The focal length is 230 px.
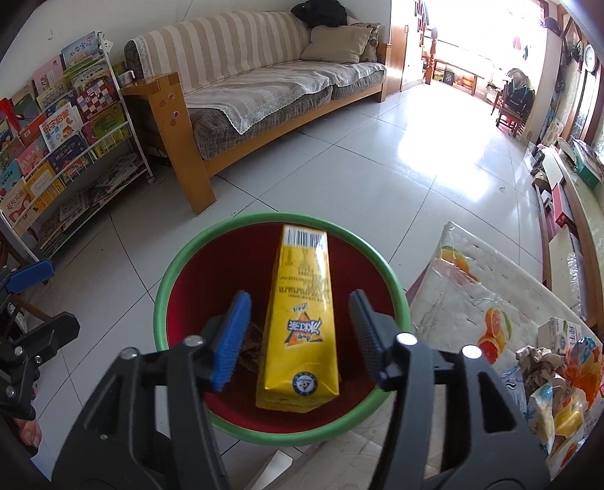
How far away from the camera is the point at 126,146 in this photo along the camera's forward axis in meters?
1.098

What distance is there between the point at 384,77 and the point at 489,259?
1.874m

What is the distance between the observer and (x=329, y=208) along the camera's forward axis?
36.47 inches

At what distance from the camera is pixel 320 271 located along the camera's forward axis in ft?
0.473

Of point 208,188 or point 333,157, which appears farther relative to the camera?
point 333,157

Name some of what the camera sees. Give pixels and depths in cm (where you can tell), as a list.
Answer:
- wooden-framed sofa (264, 94): 84.3 cm
- fruit-print cover (483, 302): 21.2 cm
- yellow carton (300, 328): 11.0 cm
- book rack (60, 151)

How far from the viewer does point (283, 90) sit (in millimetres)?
884

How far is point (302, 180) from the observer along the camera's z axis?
40.94 inches

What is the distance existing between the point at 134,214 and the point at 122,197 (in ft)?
0.825

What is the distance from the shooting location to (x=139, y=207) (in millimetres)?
980

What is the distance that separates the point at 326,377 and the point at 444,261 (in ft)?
0.772

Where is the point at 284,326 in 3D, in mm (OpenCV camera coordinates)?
(-8, 45, 110)

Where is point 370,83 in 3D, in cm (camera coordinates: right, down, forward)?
(51.8, -112.7, 138.0)

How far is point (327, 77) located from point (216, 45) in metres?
0.689

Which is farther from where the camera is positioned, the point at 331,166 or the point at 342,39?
the point at 342,39

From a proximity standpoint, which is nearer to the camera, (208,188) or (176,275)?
(176,275)

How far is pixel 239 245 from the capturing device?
27.6 cm

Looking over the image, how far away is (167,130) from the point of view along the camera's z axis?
0.622 m
